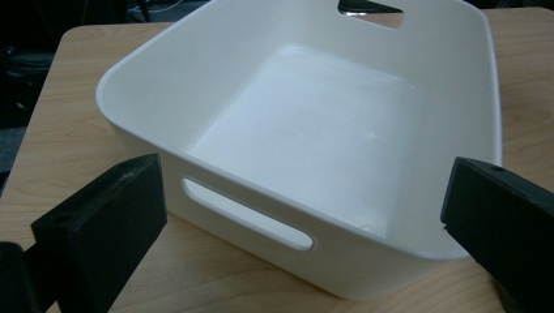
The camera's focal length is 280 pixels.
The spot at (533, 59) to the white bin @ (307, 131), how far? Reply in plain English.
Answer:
371mm or so.
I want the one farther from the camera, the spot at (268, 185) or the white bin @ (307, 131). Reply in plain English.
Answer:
I think the white bin @ (307, 131).
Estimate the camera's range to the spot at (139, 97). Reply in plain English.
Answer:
I'd estimate 182mm.
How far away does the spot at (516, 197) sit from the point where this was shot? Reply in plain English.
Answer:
Around 66mm.
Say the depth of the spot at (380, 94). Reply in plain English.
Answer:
314mm from the camera.
